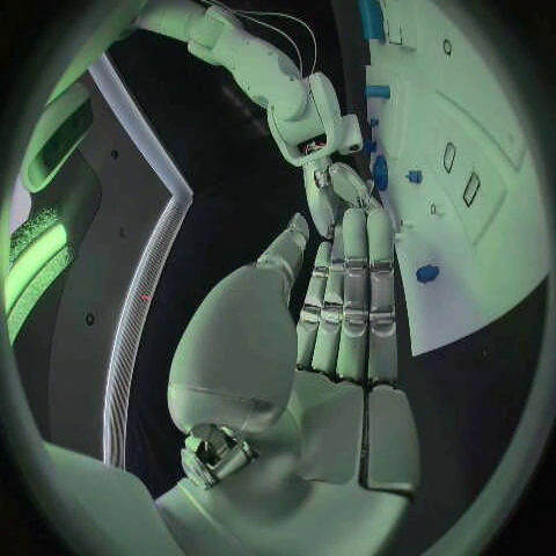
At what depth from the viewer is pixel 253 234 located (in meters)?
0.792

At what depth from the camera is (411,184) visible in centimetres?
15.7

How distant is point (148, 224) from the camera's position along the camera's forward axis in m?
1.043

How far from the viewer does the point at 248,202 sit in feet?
2.947

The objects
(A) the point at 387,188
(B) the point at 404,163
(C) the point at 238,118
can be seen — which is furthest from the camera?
(C) the point at 238,118

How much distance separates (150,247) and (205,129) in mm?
890

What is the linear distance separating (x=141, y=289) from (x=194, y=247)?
62.0cm

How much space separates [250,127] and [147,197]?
1009 millimetres

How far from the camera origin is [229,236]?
0.866m

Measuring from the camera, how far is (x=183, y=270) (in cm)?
99.3

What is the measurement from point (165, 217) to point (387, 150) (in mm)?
1539

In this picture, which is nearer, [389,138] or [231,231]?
[389,138]

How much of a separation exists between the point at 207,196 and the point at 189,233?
0.294m

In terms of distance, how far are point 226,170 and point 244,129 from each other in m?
0.323

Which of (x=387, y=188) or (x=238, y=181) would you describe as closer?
(x=387, y=188)

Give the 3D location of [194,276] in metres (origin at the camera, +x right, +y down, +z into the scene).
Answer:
(-0.558, -0.013, 0.914)

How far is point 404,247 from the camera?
0.656 feet

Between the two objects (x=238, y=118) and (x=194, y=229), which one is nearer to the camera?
(x=238, y=118)

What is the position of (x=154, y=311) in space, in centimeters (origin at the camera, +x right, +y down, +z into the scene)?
(-106.8, 21.9, 105.7)

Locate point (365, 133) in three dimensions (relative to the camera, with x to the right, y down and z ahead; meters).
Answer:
(0.232, -0.320, 0.326)

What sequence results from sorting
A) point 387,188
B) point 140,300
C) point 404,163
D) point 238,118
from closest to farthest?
point 404,163
point 387,188
point 238,118
point 140,300

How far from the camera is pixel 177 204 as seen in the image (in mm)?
1196

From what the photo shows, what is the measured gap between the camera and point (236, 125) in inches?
32.22
